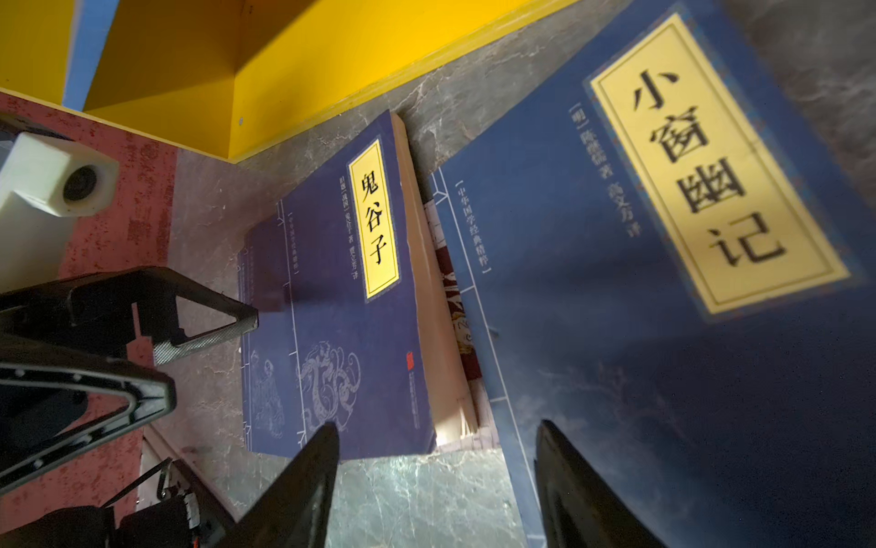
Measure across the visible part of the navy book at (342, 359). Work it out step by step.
Real size ~ 18.7 cm
Opposite edges: (300, 185), (367, 457)
Size in the image = sqrt((367 - 300)**2 + (457 - 185)**2) = 280 px
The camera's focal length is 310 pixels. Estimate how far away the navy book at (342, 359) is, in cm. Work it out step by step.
Depth = focal length * real size / size in the image = 310 * 18.7 / 280 = 20.7 cm
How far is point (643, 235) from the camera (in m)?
0.109
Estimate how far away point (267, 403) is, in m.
0.254
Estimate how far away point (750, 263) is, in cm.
9.2
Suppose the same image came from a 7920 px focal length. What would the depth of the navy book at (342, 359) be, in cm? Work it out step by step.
Depth = focal length * real size / size in the image = 7920 * 18.7 / 280 = 528.9 cm
